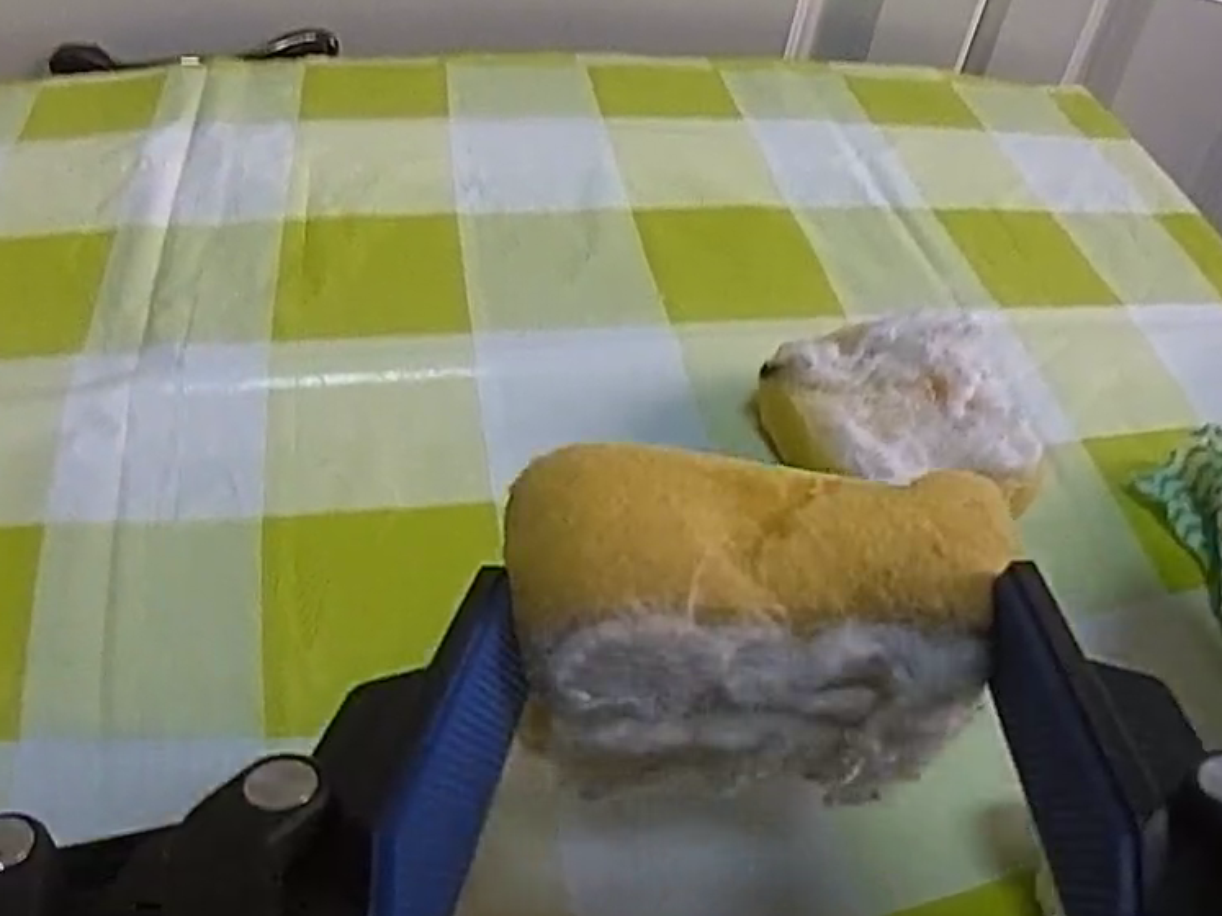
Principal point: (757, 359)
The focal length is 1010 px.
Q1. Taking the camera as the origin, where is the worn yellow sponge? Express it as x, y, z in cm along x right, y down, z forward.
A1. -0.1, 2.5, 11.5

